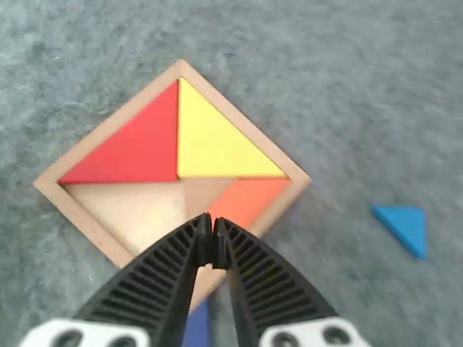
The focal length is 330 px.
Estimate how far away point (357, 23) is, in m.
0.252
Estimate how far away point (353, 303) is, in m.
0.210
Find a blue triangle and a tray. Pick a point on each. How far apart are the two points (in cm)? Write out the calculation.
Blue triangle: at (402, 226), depth ~ 21.5 cm
Tray: at (138, 206), depth ~ 20.5 cm
Difference in the image plane ~ 17.0 cm
Depth difference = 21.5 - 20.5 = 1.0 cm
Distance = sqrt(difference in the image plane**2 + depth difference**2) = sqrt(17.0**2 + 1.0**2) = 17.0 cm
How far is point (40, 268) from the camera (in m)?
0.194
